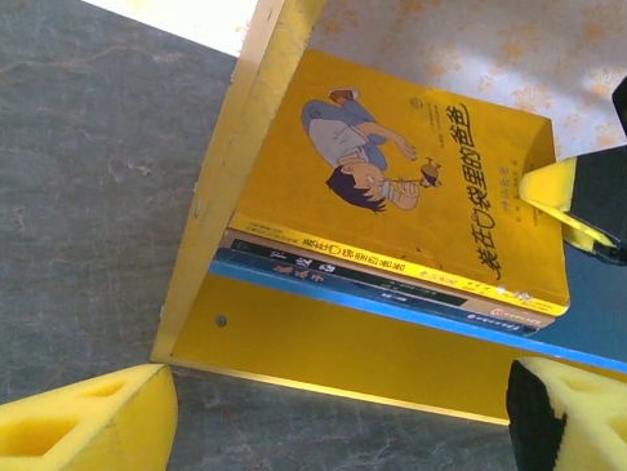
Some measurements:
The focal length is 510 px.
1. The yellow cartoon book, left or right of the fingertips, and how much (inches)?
Right by 1.0 inches.
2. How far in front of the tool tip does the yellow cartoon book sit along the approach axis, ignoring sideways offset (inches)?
Approx. 8.3 inches.
